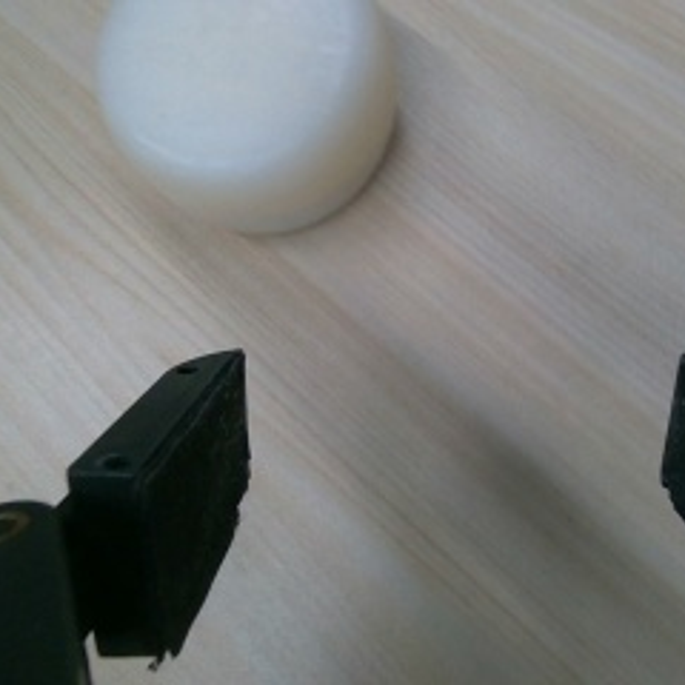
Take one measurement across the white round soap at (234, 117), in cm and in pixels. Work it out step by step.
True size ~ 6.0 cm
Opposite edges: (107, 117), (392, 117)
Size in pixels = 392 - 107 = 285 px
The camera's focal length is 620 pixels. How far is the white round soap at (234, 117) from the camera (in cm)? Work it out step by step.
Distance = focal length * true size / size in pixels = 620 * 6.0 / 285 = 13.1 cm
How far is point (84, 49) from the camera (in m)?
0.174
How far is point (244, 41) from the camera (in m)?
0.128
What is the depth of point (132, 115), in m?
0.128
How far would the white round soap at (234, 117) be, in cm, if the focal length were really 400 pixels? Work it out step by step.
Distance = focal length * true size / size in pixels = 400 * 6.0 / 285 = 8.4 cm
